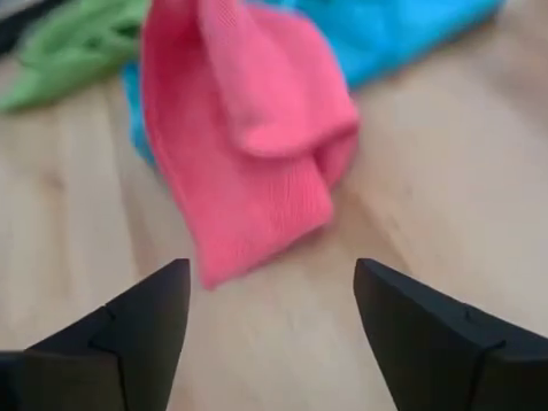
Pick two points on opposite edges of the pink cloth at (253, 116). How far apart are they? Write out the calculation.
Real span ≈ 12.7 cm
Opposite edges: (154, 154), (344, 82)
Span in pixels = √((344 - 154)² + (154 - 82)²) = 203 px
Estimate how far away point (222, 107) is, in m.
0.233
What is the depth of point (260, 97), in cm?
21.2
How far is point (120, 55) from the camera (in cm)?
36.4
